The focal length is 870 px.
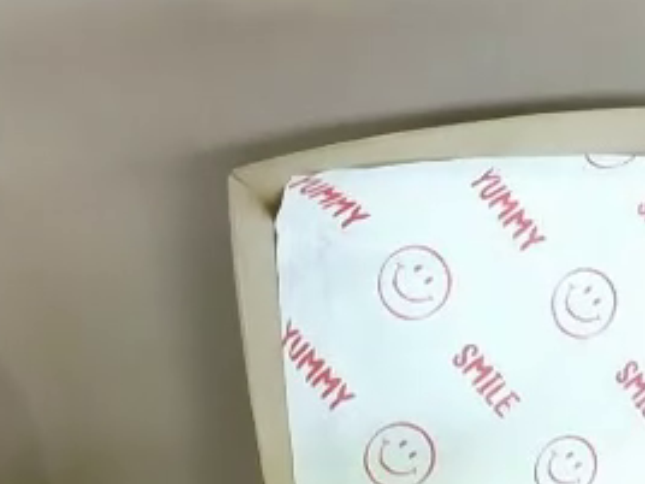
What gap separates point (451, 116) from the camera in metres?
0.213

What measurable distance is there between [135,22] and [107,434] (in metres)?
0.101

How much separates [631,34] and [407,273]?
87 millimetres

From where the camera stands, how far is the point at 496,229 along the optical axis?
214 millimetres

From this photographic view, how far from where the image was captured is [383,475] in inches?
8.46

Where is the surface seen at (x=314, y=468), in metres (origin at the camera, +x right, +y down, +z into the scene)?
(-0.002, 0.056, 0.213)

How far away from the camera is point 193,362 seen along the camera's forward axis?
209 mm

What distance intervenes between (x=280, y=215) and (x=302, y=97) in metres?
0.029

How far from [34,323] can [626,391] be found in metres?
0.154

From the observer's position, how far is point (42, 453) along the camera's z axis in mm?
207

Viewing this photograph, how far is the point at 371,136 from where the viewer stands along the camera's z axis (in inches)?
7.94

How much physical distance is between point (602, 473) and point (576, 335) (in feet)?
0.130

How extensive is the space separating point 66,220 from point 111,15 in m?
0.050

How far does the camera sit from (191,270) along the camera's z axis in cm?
20.8

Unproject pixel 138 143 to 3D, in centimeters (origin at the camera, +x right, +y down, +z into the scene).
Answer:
(-4.4, -2.4, 20.5)

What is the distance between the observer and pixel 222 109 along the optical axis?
20.6 centimetres

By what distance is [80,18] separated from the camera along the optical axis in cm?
20.2

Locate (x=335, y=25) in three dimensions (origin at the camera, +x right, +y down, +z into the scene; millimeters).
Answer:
(3, -53, 208)
